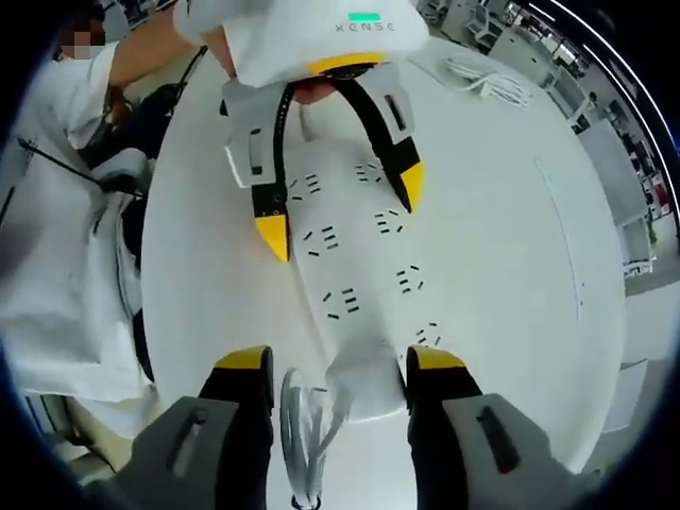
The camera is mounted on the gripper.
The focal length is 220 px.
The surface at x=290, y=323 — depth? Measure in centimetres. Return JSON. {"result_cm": 16.9}
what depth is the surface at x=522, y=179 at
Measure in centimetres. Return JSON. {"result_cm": 23.7}
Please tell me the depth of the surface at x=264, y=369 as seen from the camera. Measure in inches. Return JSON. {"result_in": 3.1}
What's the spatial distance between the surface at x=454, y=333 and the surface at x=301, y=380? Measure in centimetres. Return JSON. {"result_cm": 14.0}
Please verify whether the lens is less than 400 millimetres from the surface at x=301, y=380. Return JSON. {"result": true}
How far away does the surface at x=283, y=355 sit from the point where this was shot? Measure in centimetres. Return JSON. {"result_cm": 16.2}
